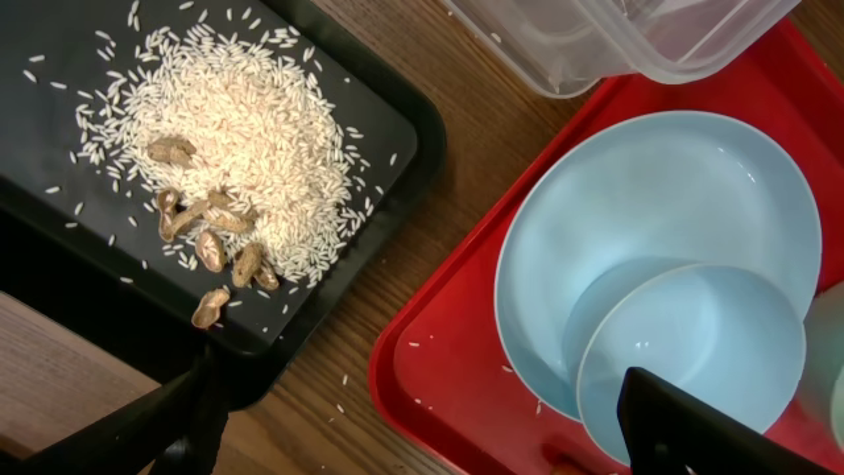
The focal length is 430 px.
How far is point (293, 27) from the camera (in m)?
0.21
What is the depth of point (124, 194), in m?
0.22
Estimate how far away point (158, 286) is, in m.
0.24
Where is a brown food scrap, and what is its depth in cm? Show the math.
Pixel: (206, 316)
Opposite edges: (200, 327), (219, 289)
Apparent size = √((219 - 200)² + (327 - 289)²) = 42 px
True size ≈ 2.4 cm
Distance = focal length × true size / apparent size = 430 × 2.4 / 42 = 24.6 cm
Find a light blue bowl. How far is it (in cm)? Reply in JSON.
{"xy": [704, 327], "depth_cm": 26.2}
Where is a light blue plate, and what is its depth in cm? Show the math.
Pixel: (678, 186)
Opposite edges: (496, 317), (803, 178)
Apparent size = √((803 - 496)² + (317 - 178)²) = 337 px
True size ≈ 18.1 cm
Distance = focal length × true size / apparent size = 430 × 18.1 / 337 = 23.1 cm
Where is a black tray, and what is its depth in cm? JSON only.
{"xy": [127, 327], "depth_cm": 22.0}
